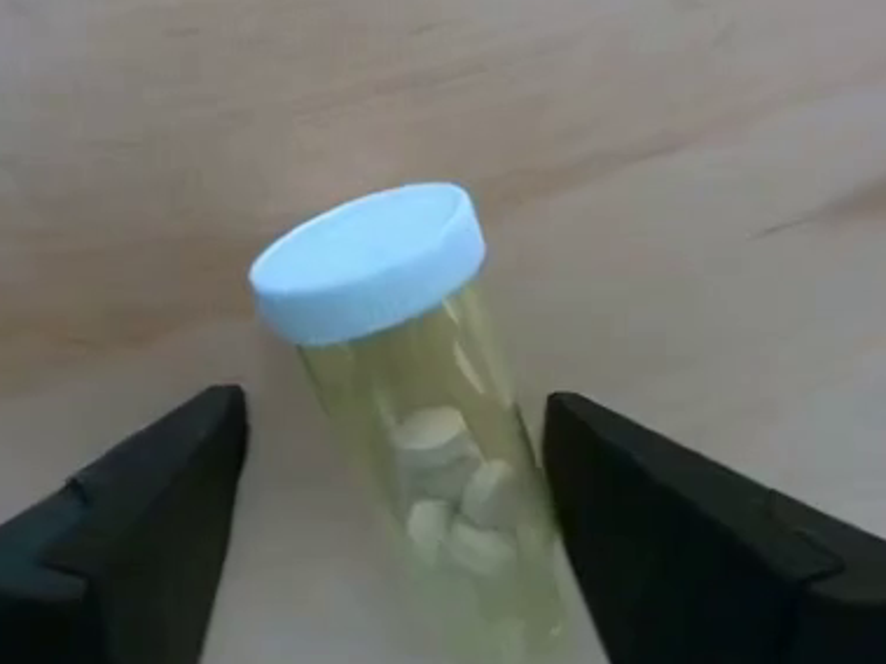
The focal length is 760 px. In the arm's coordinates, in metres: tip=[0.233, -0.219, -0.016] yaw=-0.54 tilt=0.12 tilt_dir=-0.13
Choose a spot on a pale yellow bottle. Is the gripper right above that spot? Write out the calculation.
Pale yellow bottle: at (421, 431)
Spot straight below the gripper: (404, 428)
Error right in the image ≈ -0.001 m
Error up in the image ≈ 0.007 m
Image right, in the arm's axes = (cos(yaw), sin(yaw)) = (cos(-0.54), sin(-0.54)) = (0.858, -0.514)
Image up, in the arm's axes = (-sin(yaw), cos(yaw)) = (0.514, 0.858)
Move = error right × image right + error up × image up = -0.001 × (0.858, -0.514) + 0.007 × (0.514, 0.858) = (0.003, 0.007) m
New position = tip + move = (0.233, -0.219) + (0.003, 0.007) = (0.236, -0.212) m
Distance to move = √(0.003² + 0.007²) = 0.008 m
Lined up (within 0.02 m)? 0.008 < 0.02, so yes
